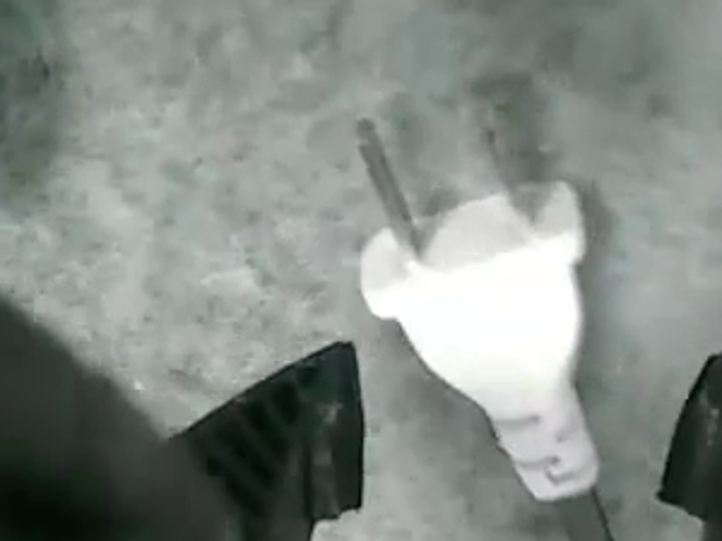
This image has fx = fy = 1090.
Query: Need depth of the spot at pixel x=193, y=328 from the camera. In m, please. Reply in plain English.
Result: Depth: 0.146 m.
Query: Depth of the spot at pixel x=605, y=472 from the viewer? In m, please. Reply in plain English.
Result: I'd say 0.152 m.
Query: What's the camera depth reading for the spot at pixel x=78, y=37? In m, please. Reply in plain English.
Result: 0.125 m.
